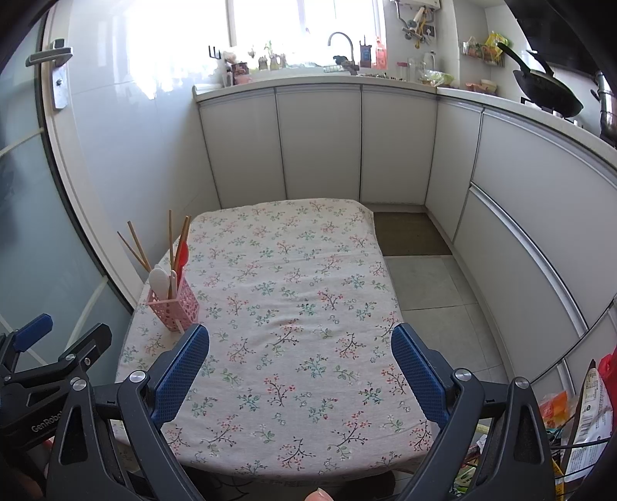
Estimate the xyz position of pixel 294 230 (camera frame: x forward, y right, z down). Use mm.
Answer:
(698, -22, -88)

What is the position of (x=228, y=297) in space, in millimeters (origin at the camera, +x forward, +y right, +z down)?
(516, -167, 84)

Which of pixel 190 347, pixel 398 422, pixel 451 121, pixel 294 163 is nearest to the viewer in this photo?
pixel 190 347

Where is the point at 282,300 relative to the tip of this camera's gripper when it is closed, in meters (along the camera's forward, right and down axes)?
(0.375, -0.041, 0.049)

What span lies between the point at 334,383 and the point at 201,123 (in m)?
1.269

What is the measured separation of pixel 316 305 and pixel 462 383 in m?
0.429

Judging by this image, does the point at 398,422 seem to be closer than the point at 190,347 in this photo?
No

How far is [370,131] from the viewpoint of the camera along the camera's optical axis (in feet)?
3.322

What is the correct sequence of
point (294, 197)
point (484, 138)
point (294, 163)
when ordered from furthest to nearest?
1. point (294, 197)
2. point (294, 163)
3. point (484, 138)

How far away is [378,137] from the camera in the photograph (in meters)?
1.025

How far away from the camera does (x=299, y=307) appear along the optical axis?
1.596ft

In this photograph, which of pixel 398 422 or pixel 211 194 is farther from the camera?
pixel 211 194

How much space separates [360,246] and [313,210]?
0.741 ft

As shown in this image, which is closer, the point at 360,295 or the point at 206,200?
the point at 360,295

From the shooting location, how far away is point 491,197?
0.623m

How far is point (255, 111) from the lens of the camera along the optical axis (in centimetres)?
97.4

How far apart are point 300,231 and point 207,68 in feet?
3.847

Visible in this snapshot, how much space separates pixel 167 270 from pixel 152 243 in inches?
9.70

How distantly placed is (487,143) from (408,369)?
0.924 metres

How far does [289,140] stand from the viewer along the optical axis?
1.071 meters

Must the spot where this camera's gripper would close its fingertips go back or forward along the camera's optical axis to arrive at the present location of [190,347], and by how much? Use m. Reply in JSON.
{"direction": "back", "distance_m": 0.036}

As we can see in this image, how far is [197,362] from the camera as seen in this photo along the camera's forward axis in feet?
0.324

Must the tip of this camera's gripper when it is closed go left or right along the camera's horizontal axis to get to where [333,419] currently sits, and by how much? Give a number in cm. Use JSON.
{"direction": "right", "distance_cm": 4.9}

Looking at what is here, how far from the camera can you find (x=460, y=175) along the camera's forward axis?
2.693 ft

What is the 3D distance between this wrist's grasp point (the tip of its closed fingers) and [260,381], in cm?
30.4

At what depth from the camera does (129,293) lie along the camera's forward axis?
476mm

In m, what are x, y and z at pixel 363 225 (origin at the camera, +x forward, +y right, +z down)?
(0.691, 0.186, -0.104)
